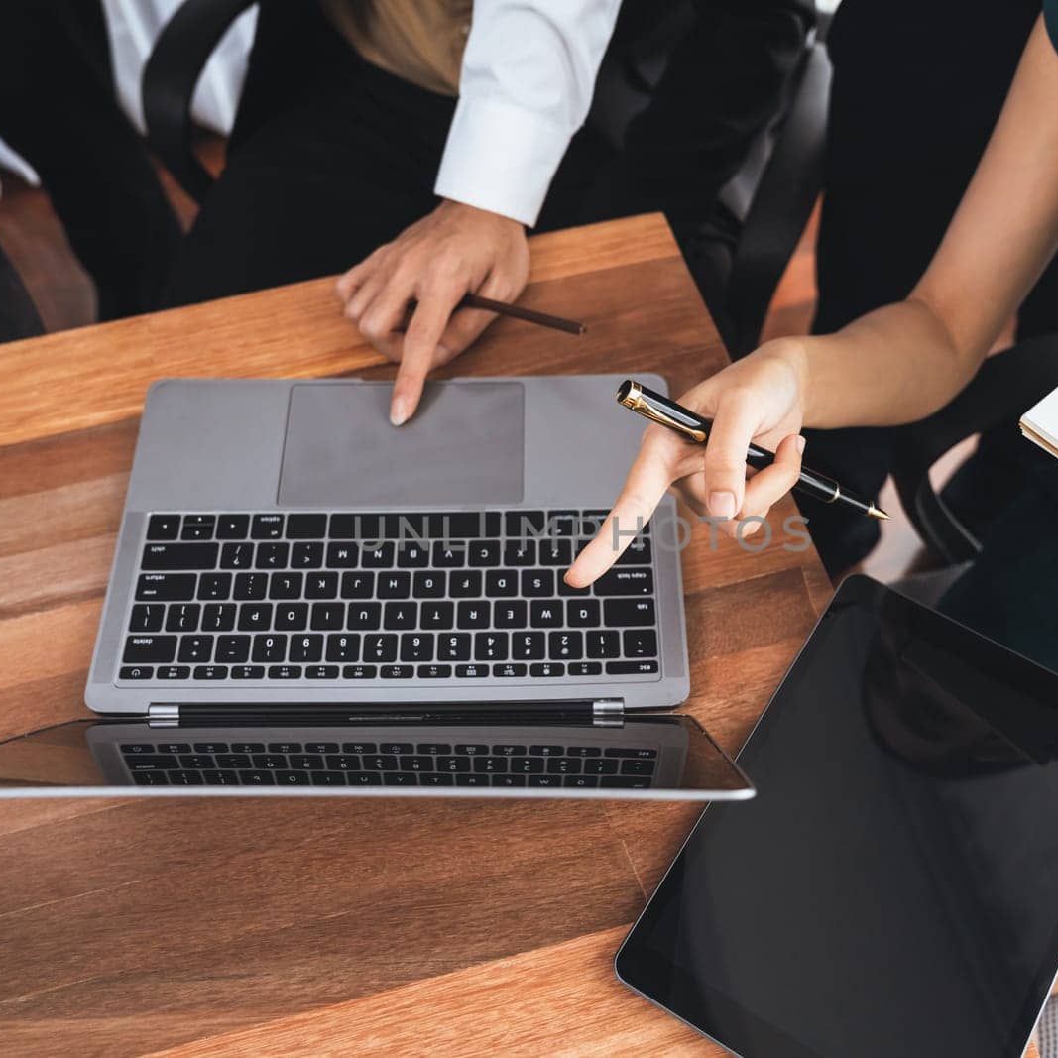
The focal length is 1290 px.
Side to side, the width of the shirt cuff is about 7.2 cm.
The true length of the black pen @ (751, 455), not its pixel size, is 13.8 cm.
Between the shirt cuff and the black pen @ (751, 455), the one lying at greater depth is the shirt cuff.
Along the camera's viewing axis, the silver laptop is 62.3 cm out.
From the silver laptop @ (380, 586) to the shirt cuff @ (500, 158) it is 32.0 cm.
